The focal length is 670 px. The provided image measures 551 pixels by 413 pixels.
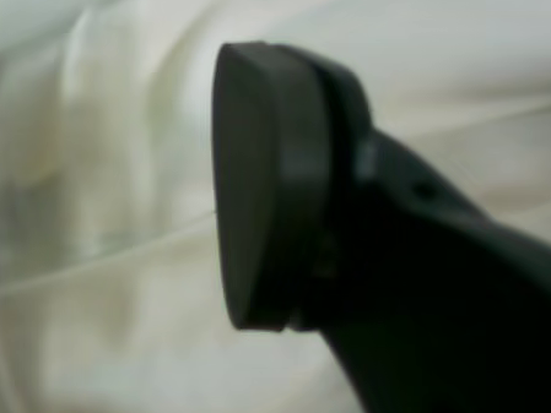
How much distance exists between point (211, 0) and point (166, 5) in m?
0.014

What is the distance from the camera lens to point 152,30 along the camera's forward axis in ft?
0.639

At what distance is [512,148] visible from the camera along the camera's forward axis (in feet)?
0.637

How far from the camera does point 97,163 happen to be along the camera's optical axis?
206 mm

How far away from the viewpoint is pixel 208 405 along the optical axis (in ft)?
0.709

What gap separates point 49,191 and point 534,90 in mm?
141

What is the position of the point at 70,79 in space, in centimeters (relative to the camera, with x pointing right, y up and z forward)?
(-6.4, 4.0, 20.0)

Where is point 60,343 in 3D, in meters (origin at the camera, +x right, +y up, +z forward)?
(-0.071, -0.046, 0.217)

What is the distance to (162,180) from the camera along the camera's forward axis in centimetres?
20.5

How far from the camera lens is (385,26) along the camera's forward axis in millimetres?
189

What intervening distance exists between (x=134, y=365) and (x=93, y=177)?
6.2 cm

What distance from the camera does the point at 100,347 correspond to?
0.216 m

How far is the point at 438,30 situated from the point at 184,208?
8.7cm

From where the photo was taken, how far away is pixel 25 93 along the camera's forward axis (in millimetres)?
203

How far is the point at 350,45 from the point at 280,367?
0.097 m

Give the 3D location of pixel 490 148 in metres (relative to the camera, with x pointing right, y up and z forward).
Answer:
(0.054, 0.016, 0.195)

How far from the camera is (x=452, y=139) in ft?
0.641
